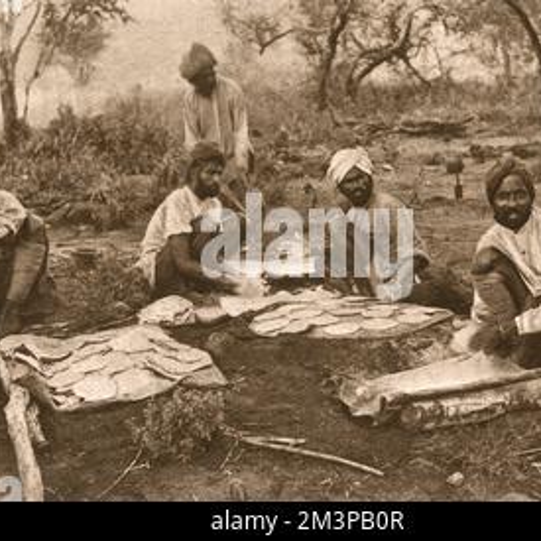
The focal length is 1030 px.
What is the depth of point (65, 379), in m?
4.562
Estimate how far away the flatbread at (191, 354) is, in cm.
480.3
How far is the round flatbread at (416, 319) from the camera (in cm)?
508.6
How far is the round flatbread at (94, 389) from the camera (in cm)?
448.4
